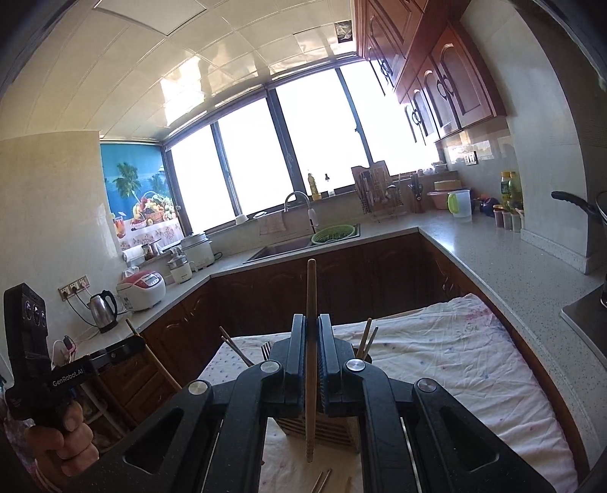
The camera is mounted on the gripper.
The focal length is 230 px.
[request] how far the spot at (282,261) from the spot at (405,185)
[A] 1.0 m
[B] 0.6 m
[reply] A
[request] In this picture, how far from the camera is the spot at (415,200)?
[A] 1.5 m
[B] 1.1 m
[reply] A
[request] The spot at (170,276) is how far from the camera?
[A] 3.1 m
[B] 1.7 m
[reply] B
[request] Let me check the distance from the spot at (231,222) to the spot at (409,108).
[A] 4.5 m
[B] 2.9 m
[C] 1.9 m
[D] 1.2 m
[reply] C
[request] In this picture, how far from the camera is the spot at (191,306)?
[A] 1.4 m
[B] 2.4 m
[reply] A
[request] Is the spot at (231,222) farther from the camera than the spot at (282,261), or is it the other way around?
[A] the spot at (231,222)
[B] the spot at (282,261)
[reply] A
